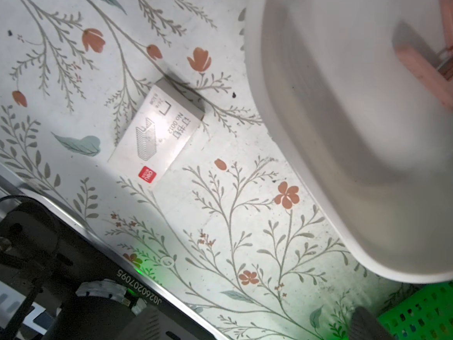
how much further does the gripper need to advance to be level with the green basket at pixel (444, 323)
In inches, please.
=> Around 2.2 in.
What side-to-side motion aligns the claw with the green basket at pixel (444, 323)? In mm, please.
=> 133 mm right.
